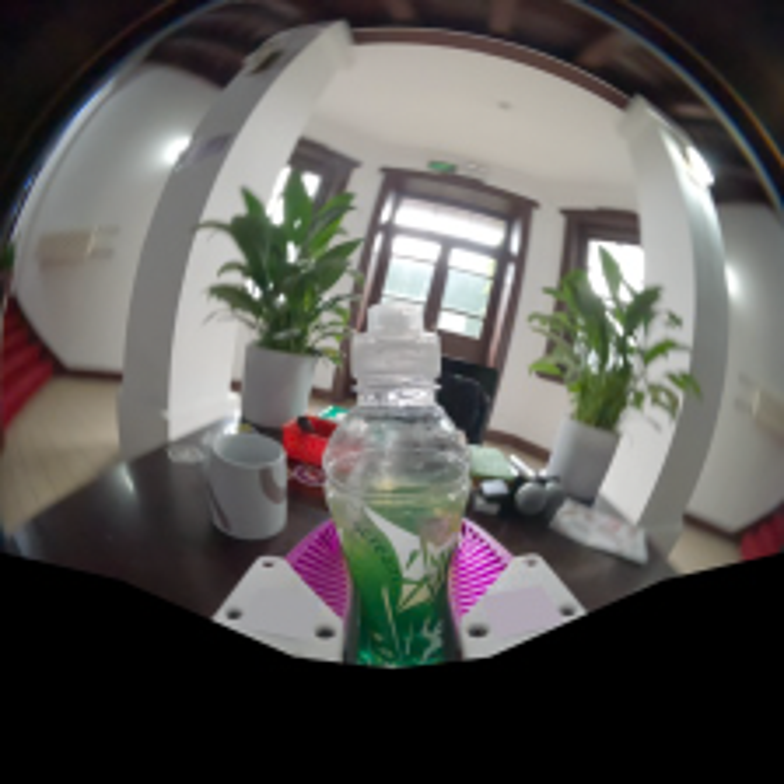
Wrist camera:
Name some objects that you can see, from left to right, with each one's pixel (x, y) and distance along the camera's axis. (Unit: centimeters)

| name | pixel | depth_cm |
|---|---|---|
| white mug | [246, 474] | 25.6 |
| potted green plant | [285, 271] | 47.9 |
| red object | [302, 446] | 46.6 |
| black chair | [463, 390] | 101.9 |
| dark gray round object | [530, 498] | 42.7 |
| dark gray round object | [554, 491] | 44.2 |
| white paper packet | [575, 519] | 43.9 |

